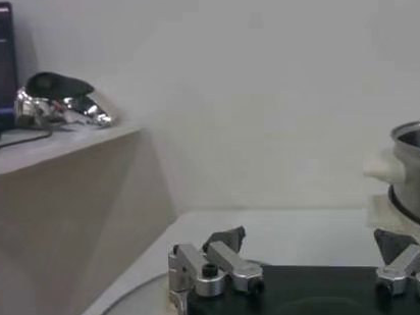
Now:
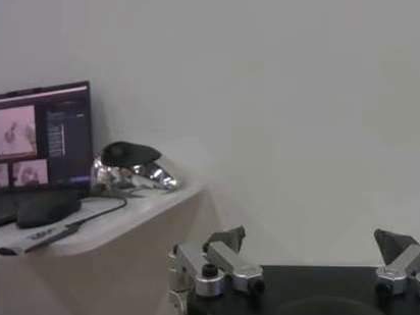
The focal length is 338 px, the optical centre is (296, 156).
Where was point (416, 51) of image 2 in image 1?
[361, 1]
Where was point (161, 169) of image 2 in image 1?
[95, 105]
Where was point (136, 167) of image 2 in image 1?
[66, 101]
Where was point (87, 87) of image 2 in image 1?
[8, 9]
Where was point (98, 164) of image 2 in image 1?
[22, 95]
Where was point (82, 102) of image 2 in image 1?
[2, 26]
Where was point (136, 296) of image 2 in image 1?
[71, 234]
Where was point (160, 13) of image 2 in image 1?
out of view
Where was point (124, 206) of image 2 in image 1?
[49, 136]
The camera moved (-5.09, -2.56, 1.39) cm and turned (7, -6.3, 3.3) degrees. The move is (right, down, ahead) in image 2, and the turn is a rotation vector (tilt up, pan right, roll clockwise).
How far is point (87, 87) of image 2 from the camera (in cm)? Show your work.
Match in image 1: (8, 9)
Lens distortion: small
With the camera's turn undone = (8, 9) rotated by (-7, 6.3, -3.3) degrees = (70, 79)
Parallax in x = 70 − 87 = -17 px
Pixels from centre = 70 − 296 = -226 px
Depth = (focal length × move right − pixels from centre × move ahead) ÷ parallax = (338 × (-5.09) − (-226) × 1.39) ÷ (-17) = (-1720.42 − (-314.14)) ÷ (-17) = -1406.28 ÷ (-17) = 82.7 cm
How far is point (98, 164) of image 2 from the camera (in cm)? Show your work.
Match in image 1: (22, 95)
Lens distortion: too large to triangulate
Depth by eye ≈ 73.8 cm
